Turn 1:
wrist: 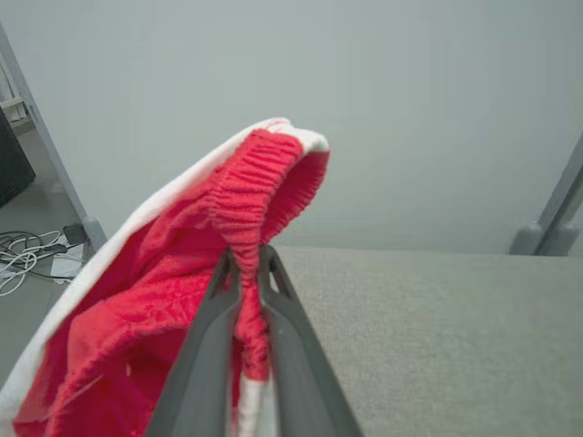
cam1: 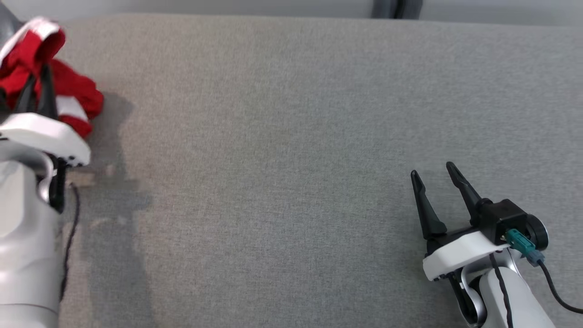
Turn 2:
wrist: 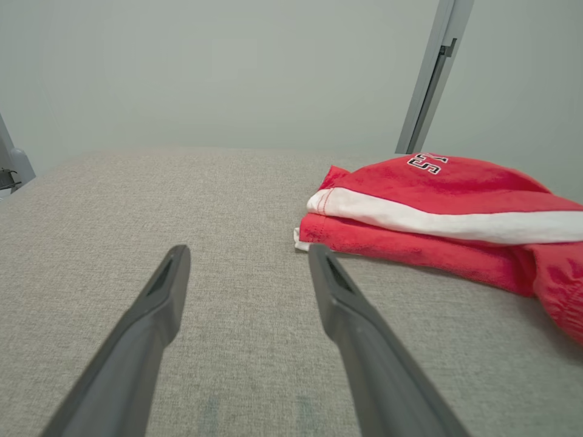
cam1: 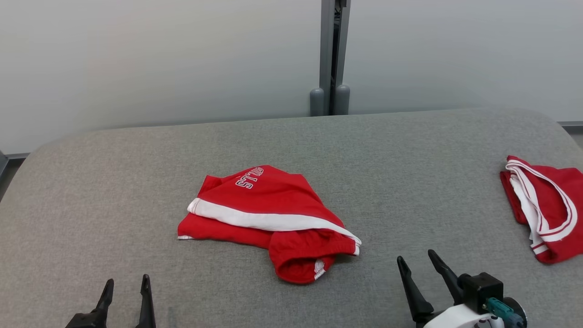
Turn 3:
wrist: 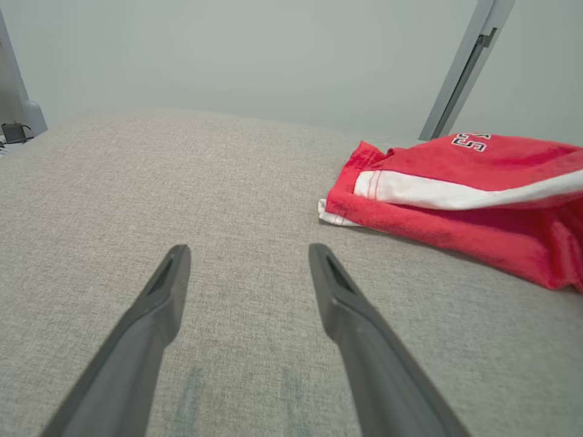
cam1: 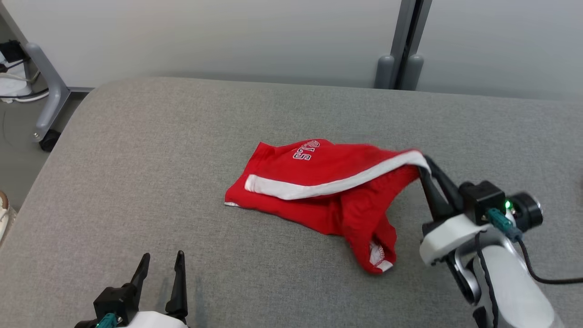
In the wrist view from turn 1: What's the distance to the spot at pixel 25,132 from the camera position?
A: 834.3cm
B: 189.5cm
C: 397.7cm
B
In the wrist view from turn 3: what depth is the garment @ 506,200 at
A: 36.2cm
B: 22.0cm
B
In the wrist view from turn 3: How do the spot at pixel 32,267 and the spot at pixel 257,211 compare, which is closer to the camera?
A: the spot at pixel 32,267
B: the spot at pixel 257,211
A
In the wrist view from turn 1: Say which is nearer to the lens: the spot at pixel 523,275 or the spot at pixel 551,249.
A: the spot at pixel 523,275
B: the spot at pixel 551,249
A
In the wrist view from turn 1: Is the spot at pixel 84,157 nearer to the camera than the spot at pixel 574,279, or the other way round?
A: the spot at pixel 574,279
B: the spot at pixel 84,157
A
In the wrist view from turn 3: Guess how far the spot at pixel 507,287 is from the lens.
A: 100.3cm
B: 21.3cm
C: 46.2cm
B
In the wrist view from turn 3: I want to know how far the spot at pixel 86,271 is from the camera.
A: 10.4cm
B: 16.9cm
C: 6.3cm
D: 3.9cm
B
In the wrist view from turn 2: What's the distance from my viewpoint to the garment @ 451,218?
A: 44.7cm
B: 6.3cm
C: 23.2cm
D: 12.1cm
C
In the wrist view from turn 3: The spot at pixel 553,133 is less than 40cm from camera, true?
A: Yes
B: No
B
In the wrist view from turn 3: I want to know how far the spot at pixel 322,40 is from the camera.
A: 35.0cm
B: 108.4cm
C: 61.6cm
C
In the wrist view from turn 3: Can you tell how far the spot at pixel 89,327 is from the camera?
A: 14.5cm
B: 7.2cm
A
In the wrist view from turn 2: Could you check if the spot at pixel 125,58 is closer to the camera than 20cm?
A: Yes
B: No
B
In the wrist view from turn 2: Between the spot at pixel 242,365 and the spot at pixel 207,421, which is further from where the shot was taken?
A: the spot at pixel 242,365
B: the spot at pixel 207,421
A
